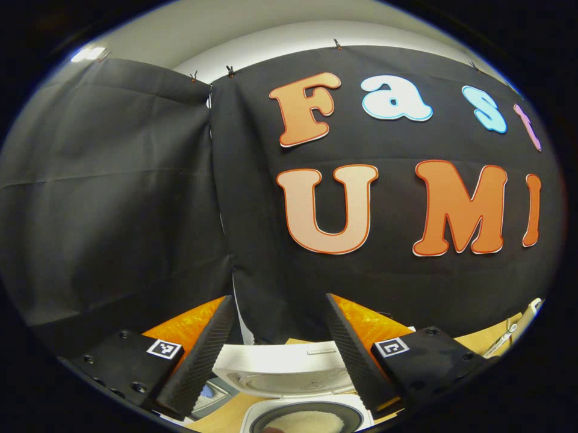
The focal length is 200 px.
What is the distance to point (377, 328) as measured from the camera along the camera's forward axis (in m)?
0.086

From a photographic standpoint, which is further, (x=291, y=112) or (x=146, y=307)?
(x=291, y=112)

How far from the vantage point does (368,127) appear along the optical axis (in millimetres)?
496

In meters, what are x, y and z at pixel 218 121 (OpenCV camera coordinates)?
(-0.319, -0.512, 0.757)

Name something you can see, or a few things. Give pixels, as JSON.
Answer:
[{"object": "white rice cooker", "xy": [285, 361]}]

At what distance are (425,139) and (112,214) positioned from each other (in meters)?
0.892

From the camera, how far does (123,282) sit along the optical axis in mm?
346

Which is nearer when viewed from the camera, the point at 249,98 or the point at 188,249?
the point at 188,249

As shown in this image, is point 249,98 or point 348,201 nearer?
point 348,201

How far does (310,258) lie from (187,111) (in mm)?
859

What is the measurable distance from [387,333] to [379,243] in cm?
49.1

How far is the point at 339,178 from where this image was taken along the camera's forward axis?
1.847ft

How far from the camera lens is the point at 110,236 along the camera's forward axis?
1.095ft

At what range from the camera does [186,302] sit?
0.552 m

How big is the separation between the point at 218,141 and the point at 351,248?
73.3 cm

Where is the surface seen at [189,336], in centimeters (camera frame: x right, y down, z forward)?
(-5.3, 7.4, 7.5)

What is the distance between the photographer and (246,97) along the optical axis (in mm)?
703

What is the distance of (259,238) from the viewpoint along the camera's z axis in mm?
772
